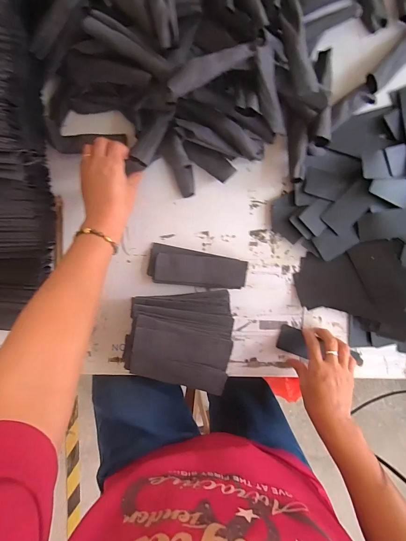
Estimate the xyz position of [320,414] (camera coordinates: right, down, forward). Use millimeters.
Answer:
(174, 214, 450)

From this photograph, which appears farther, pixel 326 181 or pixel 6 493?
pixel 326 181

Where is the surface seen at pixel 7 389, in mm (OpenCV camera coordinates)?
(-166, 102, 257)

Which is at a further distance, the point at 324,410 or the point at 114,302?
the point at 114,302

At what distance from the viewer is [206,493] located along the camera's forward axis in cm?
29.2

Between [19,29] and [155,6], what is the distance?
0.599 feet

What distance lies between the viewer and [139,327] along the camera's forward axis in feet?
1.48

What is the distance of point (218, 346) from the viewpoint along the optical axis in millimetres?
468

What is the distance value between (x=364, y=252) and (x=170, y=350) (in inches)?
13.97

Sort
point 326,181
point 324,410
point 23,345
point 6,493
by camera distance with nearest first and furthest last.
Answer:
point 6,493 → point 23,345 → point 324,410 → point 326,181

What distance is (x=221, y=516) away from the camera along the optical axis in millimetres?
257

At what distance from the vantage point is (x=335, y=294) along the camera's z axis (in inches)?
20.53

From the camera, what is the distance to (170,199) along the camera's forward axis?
51.0 centimetres

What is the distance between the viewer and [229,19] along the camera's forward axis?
1.230 ft

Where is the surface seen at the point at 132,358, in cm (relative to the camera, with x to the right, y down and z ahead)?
(-10.9, 13.6, 46.7)

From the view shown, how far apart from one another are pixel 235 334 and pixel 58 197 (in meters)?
0.38

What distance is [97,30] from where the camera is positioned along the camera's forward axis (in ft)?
1.23

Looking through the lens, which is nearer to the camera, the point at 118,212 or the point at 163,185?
the point at 118,212

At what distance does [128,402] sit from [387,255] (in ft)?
1.61

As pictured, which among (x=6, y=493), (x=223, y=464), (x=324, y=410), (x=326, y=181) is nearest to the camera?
(x=6, y=493)

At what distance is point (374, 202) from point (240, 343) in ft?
1.07

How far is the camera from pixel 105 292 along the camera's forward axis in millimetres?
522

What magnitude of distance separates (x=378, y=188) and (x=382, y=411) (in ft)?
4.28
